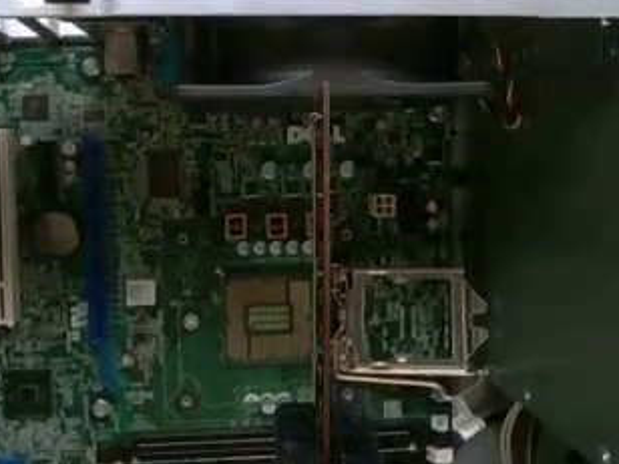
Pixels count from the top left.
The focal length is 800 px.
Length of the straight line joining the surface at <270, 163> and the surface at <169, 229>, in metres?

0.055 m

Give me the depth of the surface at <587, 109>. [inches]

10.1 in

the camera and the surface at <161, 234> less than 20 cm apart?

No

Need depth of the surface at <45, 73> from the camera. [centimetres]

34.6 cm

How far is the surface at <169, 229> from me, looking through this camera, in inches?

14.2 in

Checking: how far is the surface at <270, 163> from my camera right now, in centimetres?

35.4 cm

